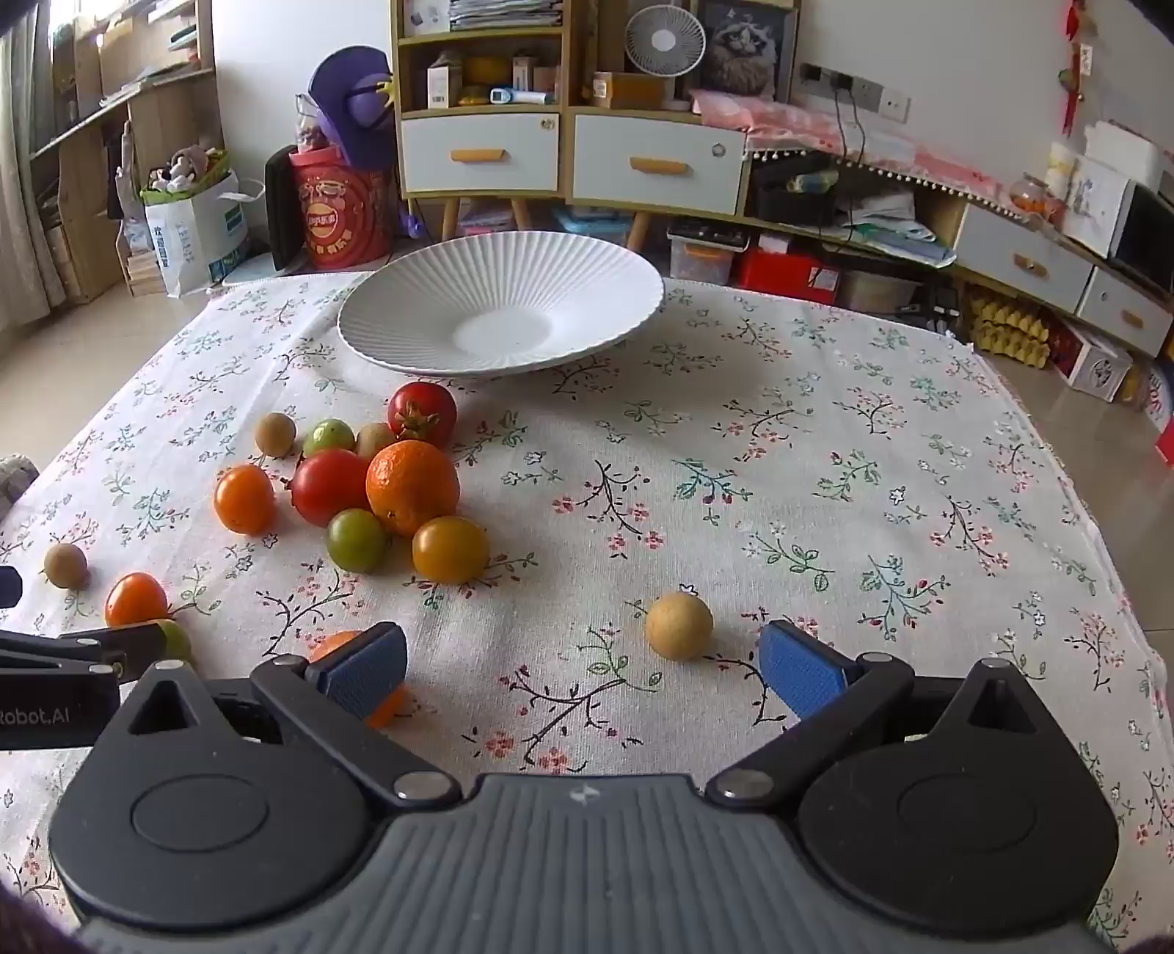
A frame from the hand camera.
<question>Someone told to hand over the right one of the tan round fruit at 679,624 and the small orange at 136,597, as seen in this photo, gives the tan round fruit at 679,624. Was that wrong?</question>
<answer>no</answer>
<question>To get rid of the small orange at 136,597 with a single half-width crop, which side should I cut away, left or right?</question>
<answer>left</answer>
